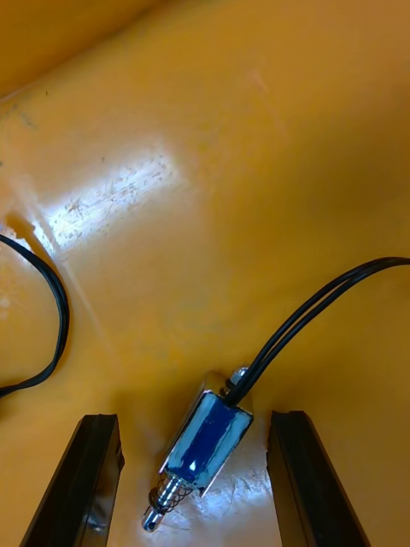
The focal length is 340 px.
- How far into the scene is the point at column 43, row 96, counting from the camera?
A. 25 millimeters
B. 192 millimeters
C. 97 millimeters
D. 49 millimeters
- C.
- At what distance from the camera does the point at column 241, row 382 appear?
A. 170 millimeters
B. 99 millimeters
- B.
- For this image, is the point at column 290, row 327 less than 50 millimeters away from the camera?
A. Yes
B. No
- B.
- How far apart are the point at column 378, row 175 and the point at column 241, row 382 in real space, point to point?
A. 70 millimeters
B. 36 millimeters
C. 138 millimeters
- A.
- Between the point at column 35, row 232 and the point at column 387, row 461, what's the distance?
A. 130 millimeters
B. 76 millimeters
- A.
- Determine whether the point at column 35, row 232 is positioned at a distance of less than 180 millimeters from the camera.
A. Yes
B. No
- A.
